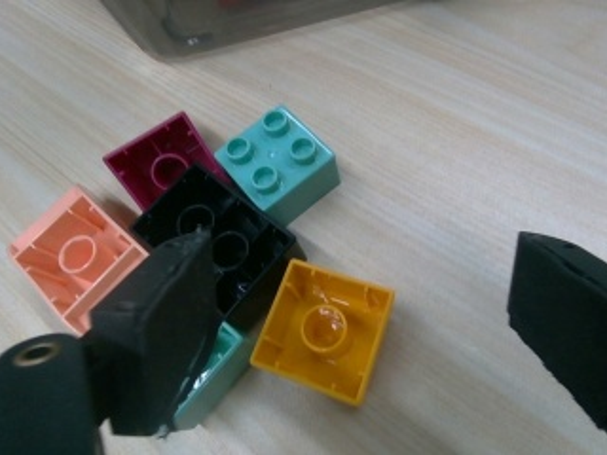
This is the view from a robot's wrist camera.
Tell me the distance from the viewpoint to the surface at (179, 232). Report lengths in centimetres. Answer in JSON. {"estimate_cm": 13.6}
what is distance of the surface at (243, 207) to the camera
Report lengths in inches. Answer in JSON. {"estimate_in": 5.3}
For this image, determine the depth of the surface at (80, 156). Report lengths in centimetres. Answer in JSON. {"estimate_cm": 18.6}
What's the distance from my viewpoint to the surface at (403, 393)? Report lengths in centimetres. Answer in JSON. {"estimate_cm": 12.3}
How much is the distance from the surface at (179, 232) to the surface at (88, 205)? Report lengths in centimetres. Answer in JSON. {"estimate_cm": 4.0}
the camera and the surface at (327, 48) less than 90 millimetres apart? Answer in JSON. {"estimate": false}
